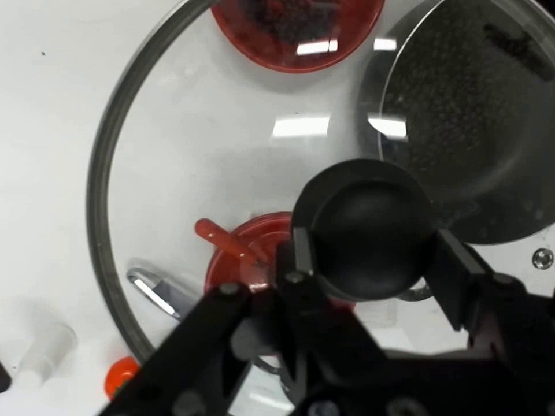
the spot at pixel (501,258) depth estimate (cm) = 51.9
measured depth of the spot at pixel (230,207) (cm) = 47.9
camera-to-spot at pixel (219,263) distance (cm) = 41.5
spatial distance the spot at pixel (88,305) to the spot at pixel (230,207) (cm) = 20.1
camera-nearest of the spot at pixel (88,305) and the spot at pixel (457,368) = spot at pixel (457,368)
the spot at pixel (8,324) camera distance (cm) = 49.2
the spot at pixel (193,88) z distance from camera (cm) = 43.6
